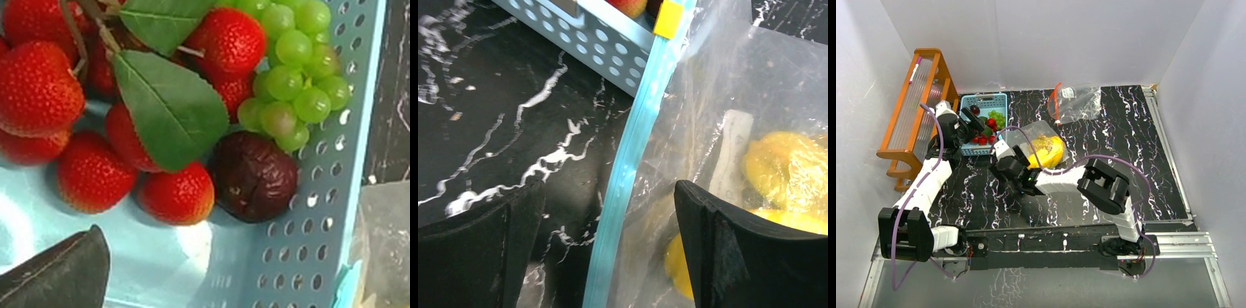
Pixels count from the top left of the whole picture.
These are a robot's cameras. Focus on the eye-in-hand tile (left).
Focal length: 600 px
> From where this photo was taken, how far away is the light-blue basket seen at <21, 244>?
29.9 centimetres
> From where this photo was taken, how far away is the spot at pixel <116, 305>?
31.3 centimetres
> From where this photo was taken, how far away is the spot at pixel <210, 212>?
31.7 centimetres
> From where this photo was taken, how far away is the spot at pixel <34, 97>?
24.4 centimetres
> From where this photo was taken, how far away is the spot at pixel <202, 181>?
30.9 centimetres
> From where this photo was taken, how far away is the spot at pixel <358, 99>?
31.0 centimetres
